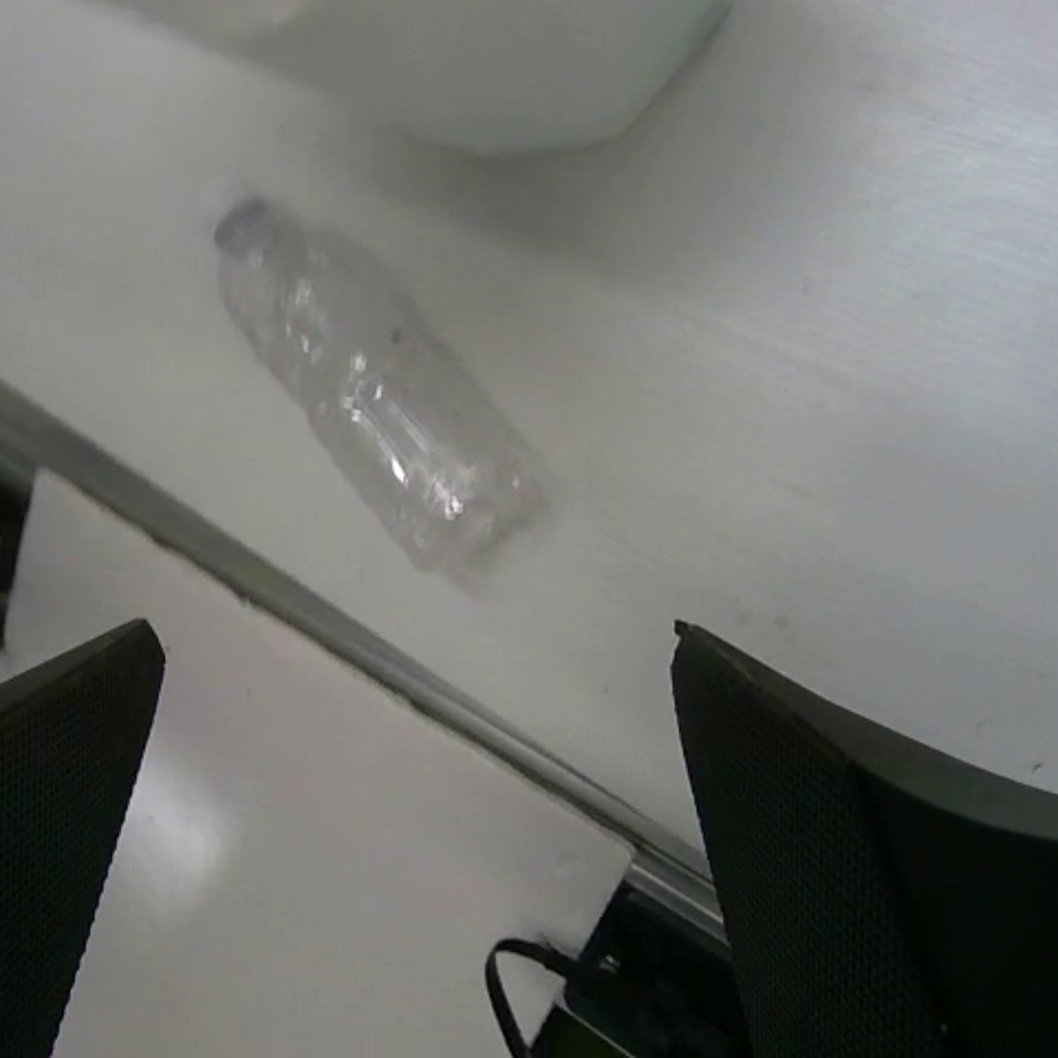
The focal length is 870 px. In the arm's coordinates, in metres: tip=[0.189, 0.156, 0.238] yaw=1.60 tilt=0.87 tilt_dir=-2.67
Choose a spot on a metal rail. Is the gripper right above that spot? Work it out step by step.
Metal rail: pixel (294, 596)
Going straight down, the gripper lands at: (692, 524)
Gap right in the picture ~ -0.205 m
Gap up in the picture ~ -0.049 m
Picture right, in the arm's axes = (cos(yaw), sin(yaw)) = (cos(1.60), sin(1.60)) = (-0.029, 1.000)
Picture up, in the arm's axes = (-sin(yaw), cos(yaw)) = (-1.000, -0.029)
Move = gap right * picture right + gap up * picture up = -0.205 * (-0.029, 1.000) + (-0.049) * (-1.000, -0.029) = (0.055, -0.204) m
Goal = tip + move = (0.189, 0.156) + (0.055, -0.204) = (0.244, -0.048) m
Length of the move = sqrt(0.055**2 + (-0.204)**2) = 0.211 m
Lined up (within 0.02 m)? 0.211 >= 0.02, so no
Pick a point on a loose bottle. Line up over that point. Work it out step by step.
Loose bottle: pixel (371, 408)
Going straight down, the gripper lands at: (692, 524)
Gap right in the picture ~ -0.126 m
Gap up in the picture ~ 0.046 m
Picture right, in the arm's axes = (cos(yaw), sin(yaw)) = (cos(1.60), sin(1.60)) = (-0.029, 1.000)
Picture up, in the arm's axes = (-sin(yaw), cos(yaw)) = (-1.000, -0.029)
Move = gap right * picture right + gap up * picture up = -0.126 * (-0.029, 1.000) + 0.046 * (-1.000, -0.029) = (-0.042, -0.127) m
Goal = tip + move = (0.189, 0.156) + (-0.042, -0.127) = (0.147, 0.029) m
Length of the move = sqrt((-0.042)**2 + (-0.127)**2) = 0.134 m
Lined up before moving (within 0.02 m)? 0.134 >= 0.02, so no
